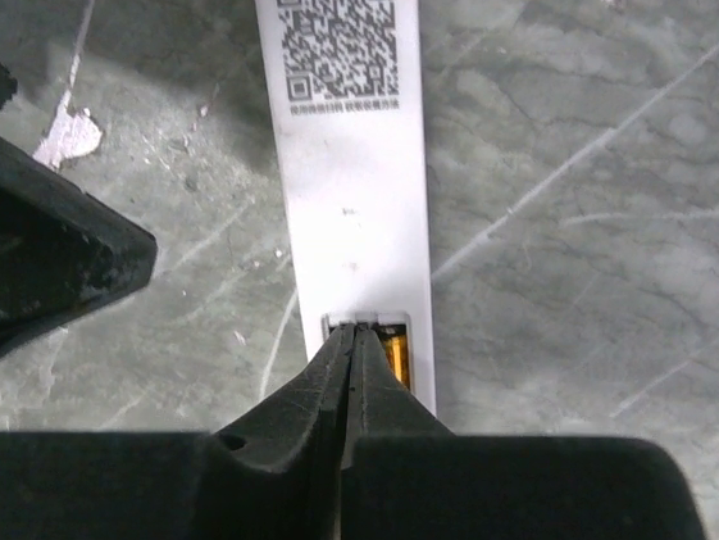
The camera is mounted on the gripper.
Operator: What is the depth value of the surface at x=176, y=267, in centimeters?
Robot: 17.1 cm or so.
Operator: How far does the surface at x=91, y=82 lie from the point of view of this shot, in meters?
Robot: The surface at x=91, y=82 sits about 0.151 m away.
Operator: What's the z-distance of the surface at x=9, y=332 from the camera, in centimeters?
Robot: Estimated at 9.6 cm.
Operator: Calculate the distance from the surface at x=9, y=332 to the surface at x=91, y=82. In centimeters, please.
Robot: They're about 8.3 cm apart.
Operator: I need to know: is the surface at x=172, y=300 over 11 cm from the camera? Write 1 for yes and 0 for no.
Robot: 1
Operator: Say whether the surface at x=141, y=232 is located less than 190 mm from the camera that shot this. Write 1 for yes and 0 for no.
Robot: 1
